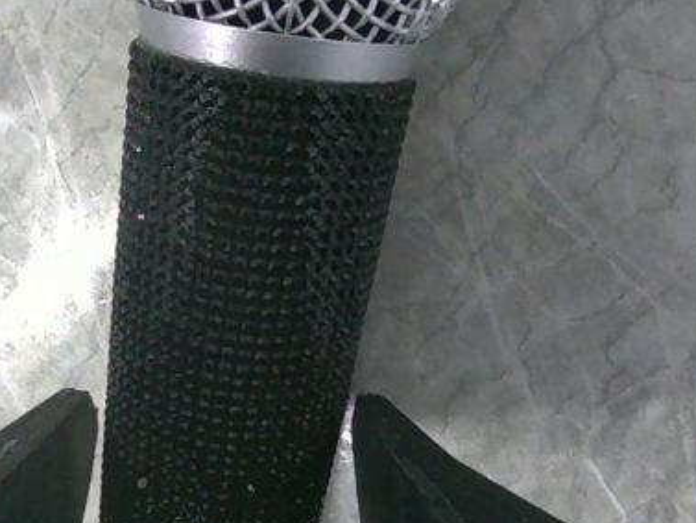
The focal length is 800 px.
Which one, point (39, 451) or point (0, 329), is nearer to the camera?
point (39, 451)

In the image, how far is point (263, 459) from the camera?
0.12 meters

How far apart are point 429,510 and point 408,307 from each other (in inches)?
2.47

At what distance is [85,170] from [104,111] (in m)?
0.01

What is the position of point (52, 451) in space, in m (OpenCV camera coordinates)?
(-0.042, 0.027, 0.108)

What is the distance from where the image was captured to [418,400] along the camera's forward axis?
153mm

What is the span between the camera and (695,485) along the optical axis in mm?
152

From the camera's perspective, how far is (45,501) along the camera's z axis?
0.10 meters

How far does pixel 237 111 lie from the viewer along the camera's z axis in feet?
0.31

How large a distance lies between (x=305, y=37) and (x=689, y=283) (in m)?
0.08

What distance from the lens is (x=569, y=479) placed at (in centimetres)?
15.4

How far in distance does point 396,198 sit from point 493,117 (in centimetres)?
2.1

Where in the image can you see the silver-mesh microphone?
(255, 272)

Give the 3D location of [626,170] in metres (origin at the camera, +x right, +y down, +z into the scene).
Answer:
(0.044, -0.014, 0.136)

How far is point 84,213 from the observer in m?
0.15

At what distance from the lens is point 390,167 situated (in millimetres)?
110

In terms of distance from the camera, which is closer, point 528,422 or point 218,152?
point 218,152

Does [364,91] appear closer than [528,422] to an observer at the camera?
Yes
